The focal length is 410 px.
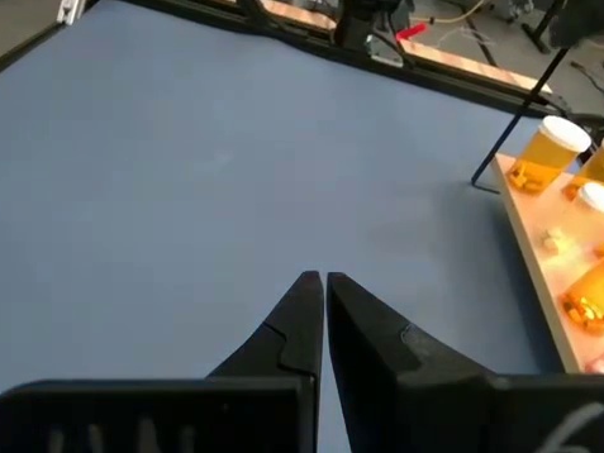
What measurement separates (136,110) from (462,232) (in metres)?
0.351

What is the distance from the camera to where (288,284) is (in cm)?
31.6

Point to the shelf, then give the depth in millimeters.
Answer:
(548, 272), 335 millimeters

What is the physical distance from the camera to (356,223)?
1.253 ft

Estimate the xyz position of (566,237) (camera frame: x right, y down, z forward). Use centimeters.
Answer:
(21.9, 0.9, 34.4)

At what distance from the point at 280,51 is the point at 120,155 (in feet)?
1.062

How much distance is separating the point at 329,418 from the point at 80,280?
18.7cm

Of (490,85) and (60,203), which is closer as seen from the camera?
(60,203)

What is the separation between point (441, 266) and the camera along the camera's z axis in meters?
0.371

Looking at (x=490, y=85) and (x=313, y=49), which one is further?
(x=490, y=85)

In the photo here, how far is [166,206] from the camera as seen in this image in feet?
1.107

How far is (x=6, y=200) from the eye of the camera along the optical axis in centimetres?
30.2

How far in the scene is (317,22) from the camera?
2.166 feet

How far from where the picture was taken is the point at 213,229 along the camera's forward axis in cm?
33.4

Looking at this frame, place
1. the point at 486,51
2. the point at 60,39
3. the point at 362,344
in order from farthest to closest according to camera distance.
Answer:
1. the point at 486,51
2. the point at 60,39
3. the point at 362,344

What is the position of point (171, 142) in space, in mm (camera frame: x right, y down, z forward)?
(-126, -81, 396)

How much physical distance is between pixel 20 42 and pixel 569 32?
0.541 metres

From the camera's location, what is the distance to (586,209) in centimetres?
32.0
